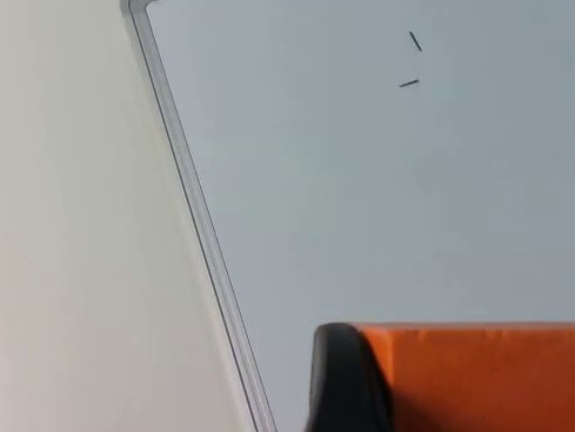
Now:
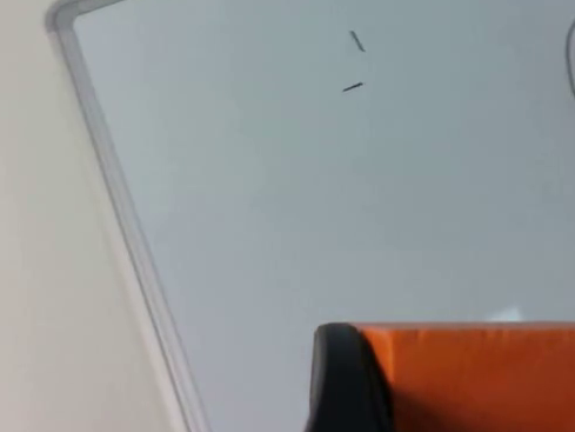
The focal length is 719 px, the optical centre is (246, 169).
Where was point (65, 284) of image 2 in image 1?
[125, 249]
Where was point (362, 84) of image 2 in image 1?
[418, 81]
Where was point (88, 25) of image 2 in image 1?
[161, 12]
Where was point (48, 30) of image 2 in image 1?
[123, 13]
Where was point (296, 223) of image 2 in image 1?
[346, 208]
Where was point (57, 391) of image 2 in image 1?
[113, 346]
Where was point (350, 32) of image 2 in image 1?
[409, 32]
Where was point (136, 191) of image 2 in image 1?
[196, 168]
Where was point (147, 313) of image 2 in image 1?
[200, 282]
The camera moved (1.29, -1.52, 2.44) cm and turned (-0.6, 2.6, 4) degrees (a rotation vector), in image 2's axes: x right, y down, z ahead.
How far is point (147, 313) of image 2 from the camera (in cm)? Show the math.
Same point in image 1: (200, 282)
Lens distortion: small
With the camera's turn undone = (200, 282) rotated by (0.6, -2.6, -4) degrees = (175, 279)
Disparity in y = 279 - 313 = -34 px
Pixels from centre = 279 - 169 = 110 px
Depth = (focal length * move down - pixels from centre * move ahead) / disparity = (719 * (-1.52) - 110 * 2.44) / (-34) = (-1092.88 - 268.4) / (-34) = -1361.28 / (-34) = 40.0 cm
